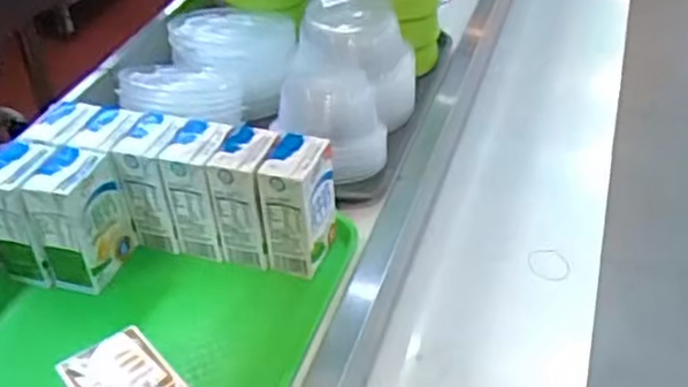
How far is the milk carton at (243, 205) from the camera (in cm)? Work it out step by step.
Edge pixels: (242, 125), (233, 263)
Real size ≈ 12.0 cm
Size in the image = √((242 − 233)² + (263 − 125)²) = 138 px
Focal length ≈ 750 px
Distance = focal length × real size ÷ size in the image = 750 × 12.0 ÷ 138 = 65.2 cm
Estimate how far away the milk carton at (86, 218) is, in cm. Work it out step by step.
Edge pixels: (55, 148), (108, 283)
Real size ≈ 12.4 cm
Size in the image = √((108 − 55)² + (283 − 148)²) = 145 px
Distance = focal length × real size ÷ size in the image = 750 × 12.4 ÷ 145 = 64.1 cm
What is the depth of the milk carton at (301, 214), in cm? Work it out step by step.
Edge pixels: (292, 133), (302, 277)
Real size ≈ 12.5 cm
Size in the image = √((302 − 292)² + (277 − 133)²) = 144 px
Distance = focal length × real size ÷ size in the image = 750 × 12.5 ÷ 144 = 65.1 cm
